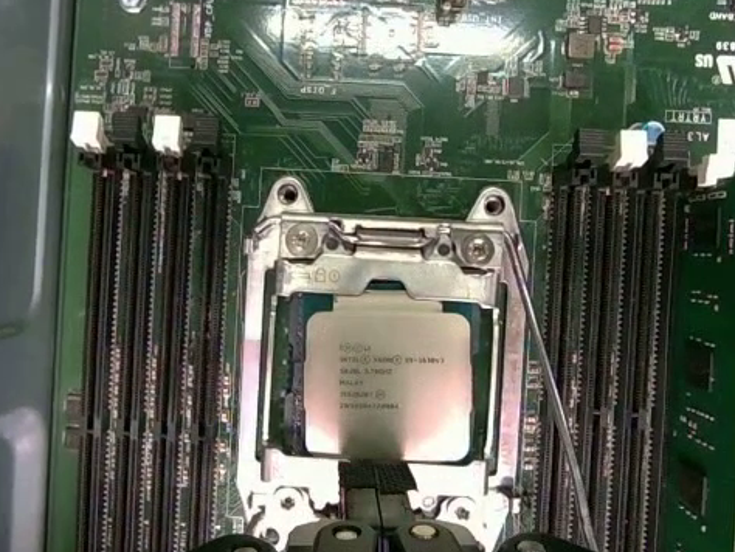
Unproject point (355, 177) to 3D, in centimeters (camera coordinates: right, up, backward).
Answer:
(-0.3, 2.7, -16.7)

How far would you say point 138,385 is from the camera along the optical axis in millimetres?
165

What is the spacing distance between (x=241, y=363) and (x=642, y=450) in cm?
11.0

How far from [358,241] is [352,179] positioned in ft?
0.06

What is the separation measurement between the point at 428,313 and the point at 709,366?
0.221 ft

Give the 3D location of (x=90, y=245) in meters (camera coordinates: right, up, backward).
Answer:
(-0.075, 0.008, -0.163)

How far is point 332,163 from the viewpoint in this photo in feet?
0.55

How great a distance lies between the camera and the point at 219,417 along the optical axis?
0.17 m

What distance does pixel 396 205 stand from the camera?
0.17 m

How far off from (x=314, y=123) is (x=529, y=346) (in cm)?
8.4

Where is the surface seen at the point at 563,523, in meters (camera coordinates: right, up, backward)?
(0.053, -0.067, -0.170)

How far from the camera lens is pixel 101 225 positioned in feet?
0.53

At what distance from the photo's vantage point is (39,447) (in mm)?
166

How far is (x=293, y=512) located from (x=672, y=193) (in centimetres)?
12.8

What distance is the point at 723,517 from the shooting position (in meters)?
0.14

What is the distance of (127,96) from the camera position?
0.538ft

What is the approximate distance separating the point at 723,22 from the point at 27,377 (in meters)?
0.21

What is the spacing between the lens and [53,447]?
0.547ft
